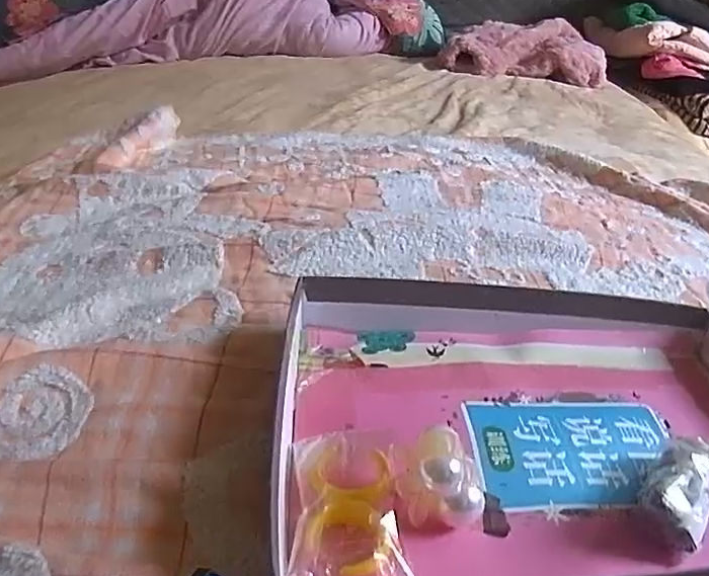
The estimated depth of the point at (400, 372) from the camera is 373 mm.
From the viewpoint of this photo, the point at (526, 415) is 339 mm away.
Of the point at (14, 351) and the point at (651, 1), the one in front from the camera's view is the point at (14, 351).
From the point at (526, 415) to the point at (651, 1) it is 1736 mm.
Between the point at (29, 174) and the point at (6, 393), the one closer to the camera is the point at (6, 393).
In this image, the depth of the point at (623, 483) is roughly 294 mm.
